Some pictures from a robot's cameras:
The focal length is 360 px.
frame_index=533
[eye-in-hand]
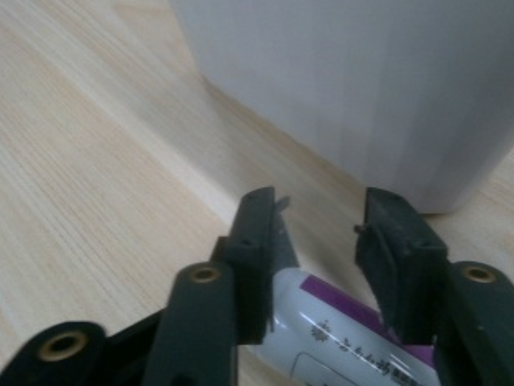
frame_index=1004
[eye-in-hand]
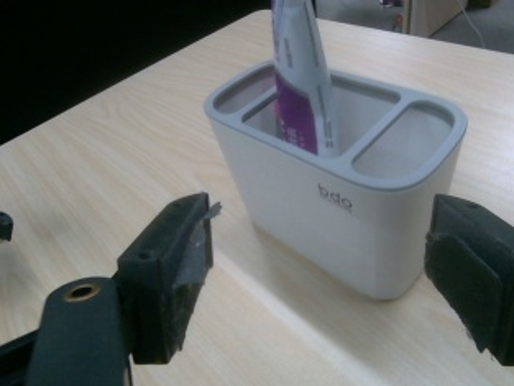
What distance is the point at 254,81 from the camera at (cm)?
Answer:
Roughly 25.4 cm.
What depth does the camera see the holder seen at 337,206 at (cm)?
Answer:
That's 18.3 cm.
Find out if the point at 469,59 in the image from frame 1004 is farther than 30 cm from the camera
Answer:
Yes
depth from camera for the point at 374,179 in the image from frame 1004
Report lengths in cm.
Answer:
It's about 15.7 cm away.
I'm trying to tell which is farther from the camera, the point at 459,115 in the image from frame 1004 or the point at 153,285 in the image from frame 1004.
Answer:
The point at 459,115 in the image from frame 1004 is the more distant one.
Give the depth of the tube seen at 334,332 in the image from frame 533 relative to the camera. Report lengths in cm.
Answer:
I'd estimate 9.3 cm.
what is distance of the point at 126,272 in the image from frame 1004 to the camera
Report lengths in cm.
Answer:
About 6.9 cm.
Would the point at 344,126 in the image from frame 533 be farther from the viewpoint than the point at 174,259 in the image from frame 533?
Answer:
No
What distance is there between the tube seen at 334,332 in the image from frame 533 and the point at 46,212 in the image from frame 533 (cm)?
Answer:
They're about 13.3 cm apart.
